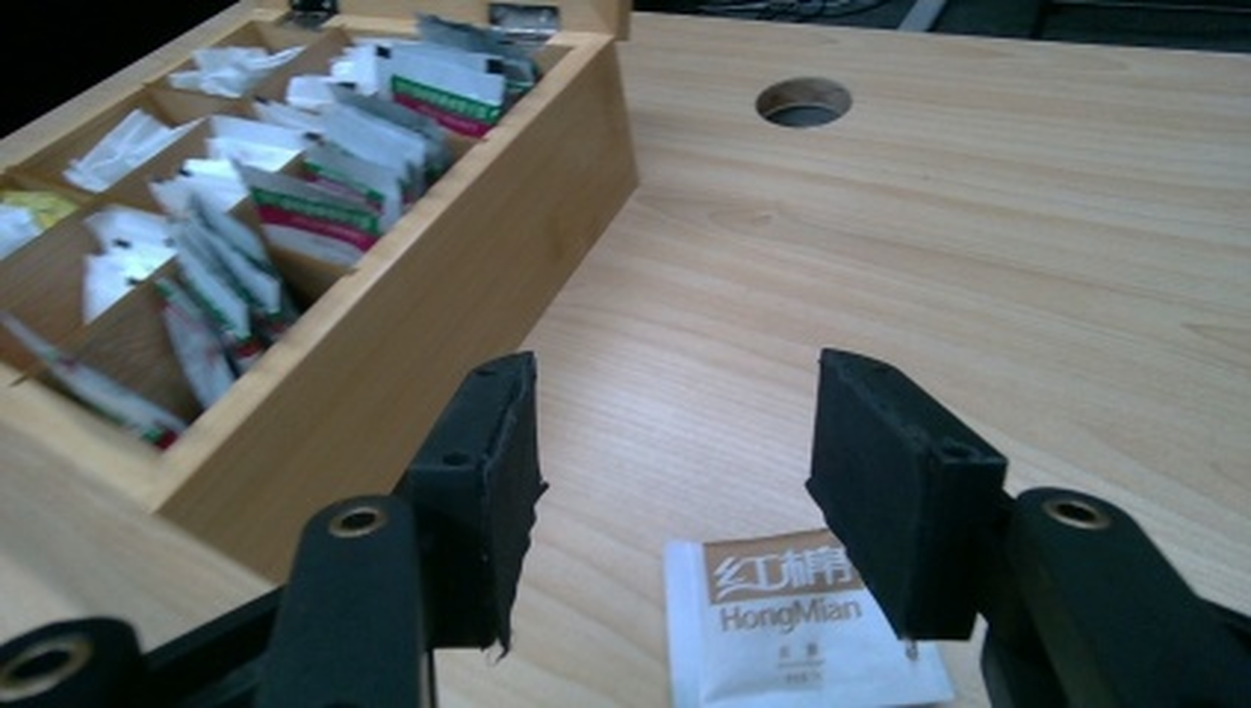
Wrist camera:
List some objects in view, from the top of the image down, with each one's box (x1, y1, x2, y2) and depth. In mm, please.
- wooden compartment box: [0, 0, 637, 581]; 187 mm
- green white tea bag: [378, 44, 507, 139]; 242 mm
- green white tea bag: [301, 148, 404, 230]; 227 mm
- green white tea bag: [239, 165, 384, 266]; 211 mm
- green white tea bag: [153, 277, 236, 407]; 194 mm
- green white tea bag: [0, 313, 186, 448]; 173 mm
- white paper packet: [664, 531, 953, 708]; 176 mm

